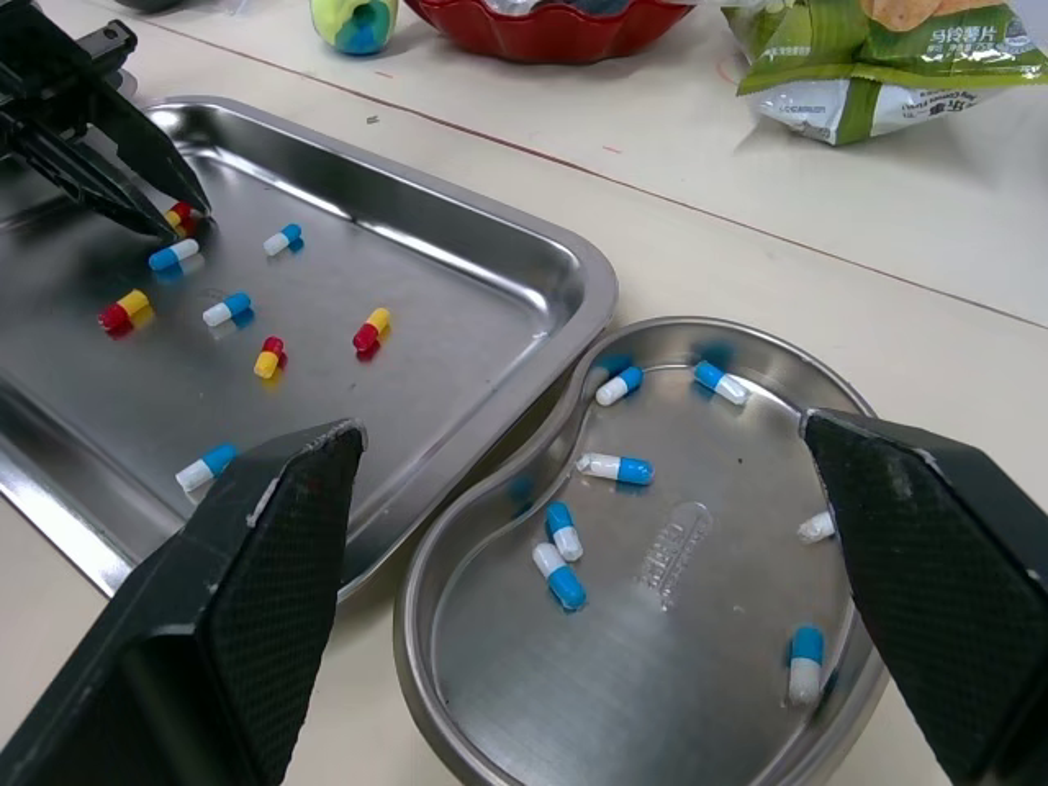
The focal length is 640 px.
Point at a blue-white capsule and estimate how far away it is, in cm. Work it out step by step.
Pixel: (711, 377)
Opposite edges: (696, 368), (747, 398)
Span in pixels = sqrt((747 - 696)**2 + (398 - 368)**2) = 59 px
True span ~ 2.2 cm
Depth = focal length * true span / span in pixels = 640 * 2.2 / 59 = 23.9 cm
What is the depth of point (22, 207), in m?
0.313
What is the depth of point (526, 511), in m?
0.198
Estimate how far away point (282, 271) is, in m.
0.290
